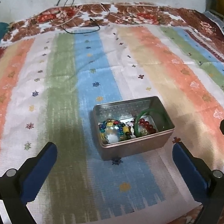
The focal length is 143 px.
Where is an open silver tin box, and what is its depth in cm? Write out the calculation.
Location: (167, 124)
Opposite edges: (128, 99), (137, 154)
Span in the image = √((137 - 128)² + (154 - 99)²) = 56 px
True span ≈ 11.1 cm
Depth = focal length × true span / span in the image = 143 × 11.1 / 56 = 28.3 cm
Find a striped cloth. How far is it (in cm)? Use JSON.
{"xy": [158, 62], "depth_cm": 50.3}
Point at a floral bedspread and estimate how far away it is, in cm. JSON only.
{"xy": [135, 13], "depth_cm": 82.9}
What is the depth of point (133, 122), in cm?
32.6
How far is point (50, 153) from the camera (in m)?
0.097
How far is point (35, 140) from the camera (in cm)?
27.9
